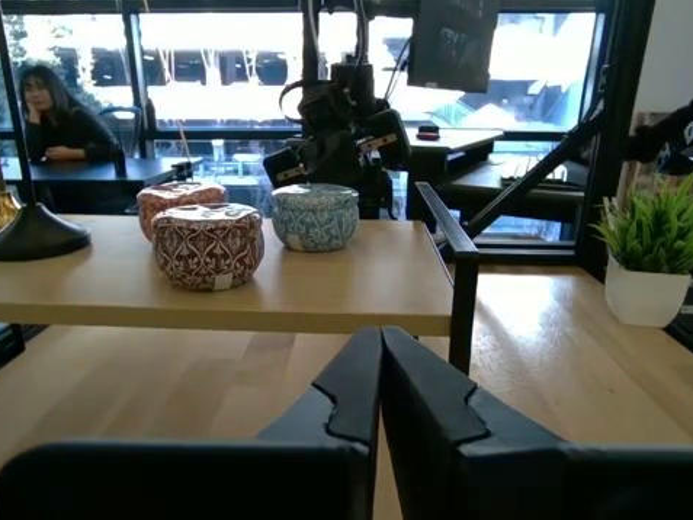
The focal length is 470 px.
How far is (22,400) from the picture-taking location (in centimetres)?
39.5

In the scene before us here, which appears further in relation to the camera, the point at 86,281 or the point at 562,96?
the point at 562,96

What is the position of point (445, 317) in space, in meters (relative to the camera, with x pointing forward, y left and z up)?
(0.233, -0.048, -0.028)

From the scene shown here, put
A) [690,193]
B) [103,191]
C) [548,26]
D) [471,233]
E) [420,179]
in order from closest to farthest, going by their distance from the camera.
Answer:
[690,193] < [471,233] < [420,179] < [103,191] < [548,26]

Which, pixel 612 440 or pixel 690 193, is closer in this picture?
pixel 612 440

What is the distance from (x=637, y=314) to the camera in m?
0.551

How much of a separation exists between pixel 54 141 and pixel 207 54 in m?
1.308

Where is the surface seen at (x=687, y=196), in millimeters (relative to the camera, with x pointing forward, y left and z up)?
(515, -369, 68)

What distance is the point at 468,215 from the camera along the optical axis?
1067 mm

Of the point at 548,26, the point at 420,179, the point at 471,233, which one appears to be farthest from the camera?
the point at 548,26

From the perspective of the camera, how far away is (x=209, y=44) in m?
3.324

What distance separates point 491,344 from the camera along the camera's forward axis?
0.507 metres

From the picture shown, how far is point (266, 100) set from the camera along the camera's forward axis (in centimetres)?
343.4

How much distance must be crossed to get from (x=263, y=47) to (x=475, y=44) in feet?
7.848

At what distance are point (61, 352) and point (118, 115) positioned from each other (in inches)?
134.53

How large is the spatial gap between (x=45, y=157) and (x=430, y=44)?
7.590 ft

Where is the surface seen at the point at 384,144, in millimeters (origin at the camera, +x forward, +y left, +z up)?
(557, -44, 136)

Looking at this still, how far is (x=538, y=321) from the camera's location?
0.564m

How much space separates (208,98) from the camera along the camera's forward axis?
3422 mm

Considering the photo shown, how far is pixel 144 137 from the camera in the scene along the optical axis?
347.8cm

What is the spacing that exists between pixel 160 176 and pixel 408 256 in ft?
6.436

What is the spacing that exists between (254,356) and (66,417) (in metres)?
0.173

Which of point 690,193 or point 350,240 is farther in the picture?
point 690,193
